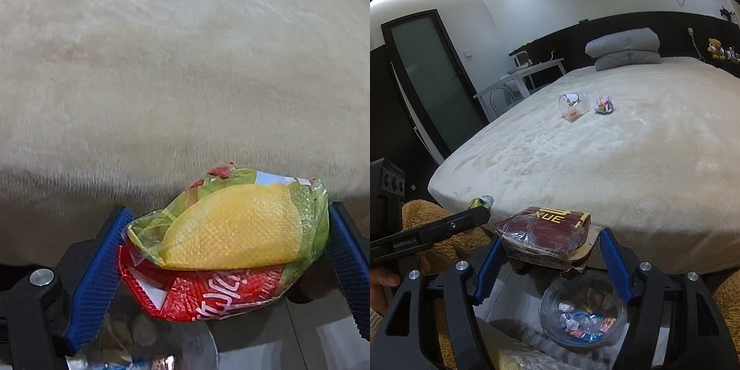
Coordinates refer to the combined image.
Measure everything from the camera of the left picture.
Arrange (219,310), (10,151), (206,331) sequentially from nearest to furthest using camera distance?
(219,310) → (10,151) → (206,331)

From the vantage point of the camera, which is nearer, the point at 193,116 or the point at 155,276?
the point at 155,276

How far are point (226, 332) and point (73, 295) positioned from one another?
62.6 centimetres

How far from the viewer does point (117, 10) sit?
243 millimetres

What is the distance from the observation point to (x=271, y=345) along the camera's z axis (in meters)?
0.64

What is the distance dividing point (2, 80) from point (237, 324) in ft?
2.04

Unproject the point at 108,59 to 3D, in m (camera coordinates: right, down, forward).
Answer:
(-0.055, -0.085, 0.221)

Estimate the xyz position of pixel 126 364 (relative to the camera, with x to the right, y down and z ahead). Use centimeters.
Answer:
(-10.6, 30.6, 51.2)

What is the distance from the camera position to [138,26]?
0.793ft

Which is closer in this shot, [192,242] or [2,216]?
[192,242]

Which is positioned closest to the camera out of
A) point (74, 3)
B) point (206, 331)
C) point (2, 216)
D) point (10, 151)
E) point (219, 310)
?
point (219, 310)

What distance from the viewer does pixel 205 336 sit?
0.47 meters

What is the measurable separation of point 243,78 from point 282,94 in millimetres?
40

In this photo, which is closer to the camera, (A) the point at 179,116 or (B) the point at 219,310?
(B) the point at 219,310

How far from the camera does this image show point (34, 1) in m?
0.21

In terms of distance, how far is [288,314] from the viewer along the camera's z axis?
699mm

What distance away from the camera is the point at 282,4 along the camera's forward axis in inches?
15.07

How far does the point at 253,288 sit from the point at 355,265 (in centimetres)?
3.1

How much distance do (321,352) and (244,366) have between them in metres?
0.20

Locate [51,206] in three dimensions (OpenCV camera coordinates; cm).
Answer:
(-8.6, 1.6, 20.6)

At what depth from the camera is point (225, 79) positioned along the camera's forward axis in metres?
0.26

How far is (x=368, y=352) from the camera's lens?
0.69m

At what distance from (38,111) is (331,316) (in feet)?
2.56
